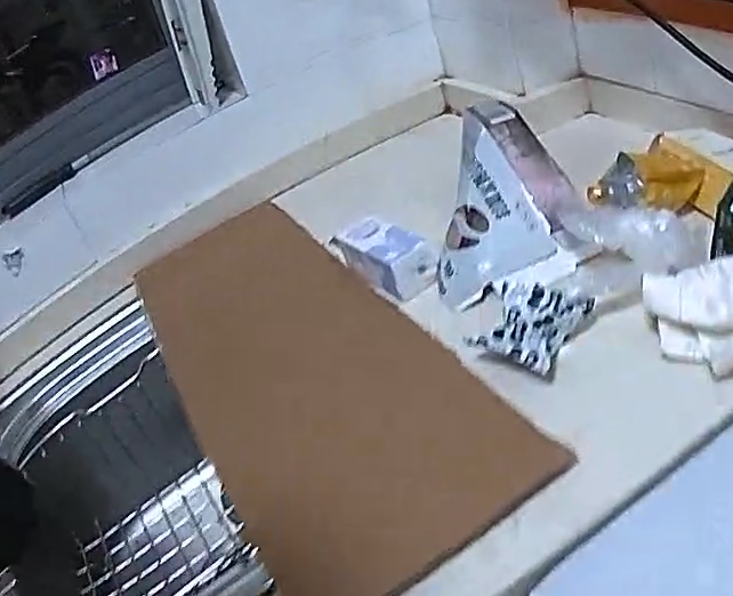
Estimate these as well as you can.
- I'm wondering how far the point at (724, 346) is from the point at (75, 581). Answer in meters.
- 0.540 m
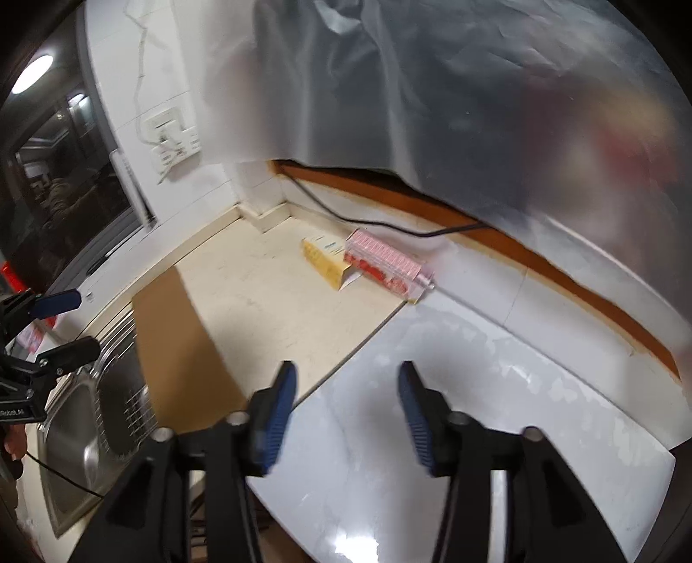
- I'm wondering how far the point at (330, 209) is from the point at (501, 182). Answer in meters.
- 0.345 m
